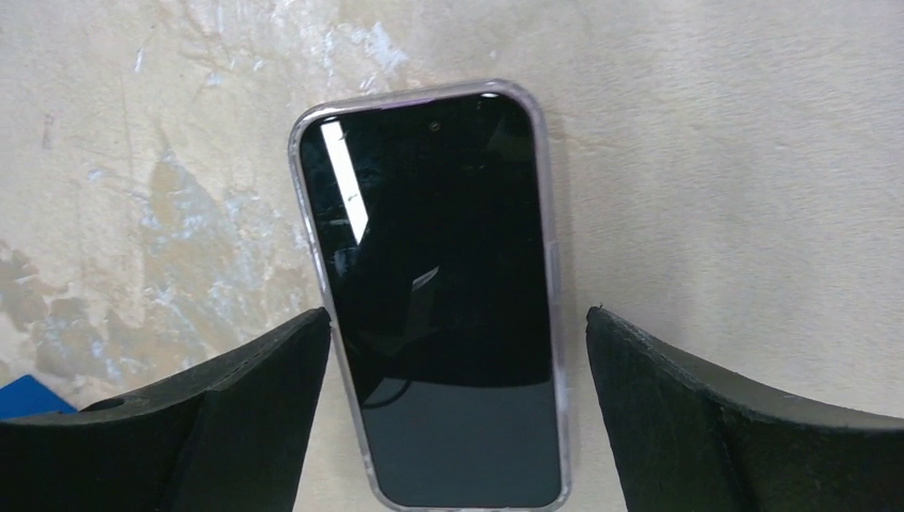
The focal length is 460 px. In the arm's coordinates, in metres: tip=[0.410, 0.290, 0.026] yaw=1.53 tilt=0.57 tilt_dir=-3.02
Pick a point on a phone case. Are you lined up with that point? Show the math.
Phone case: at (393, 100)
Where the gripper would land: (456, 337)
Offset right in the picture ≈ -0.017 m
Offset up in the picture ≈ 0.074 m
Picture right, in the arm's axes = (cos(yaw), sin(yaw)) = (cos(1.53), sin(1.53)) = (0.041, 0.999)
Picture up, in the arm's axes = (-sin(yaw), cos(yaw)) = (-0.999, 0.041)
Move = offset right * picture right + offset up * picture up = -0.017 * (0.041, 0.999) + 0.074 * (-0.999, 0.041) = (-0.075, -0.014) m
Goal = tip + move = (0.410, 0.290) + (-0.075, -0.014) = (0.335, 0.276) m
Length of the move = sqrt((-0.075)^2 + (-0.014)^2) = 0.076 m
Lined up (within 0.02 m)? 0.076 >= 0.02, so no
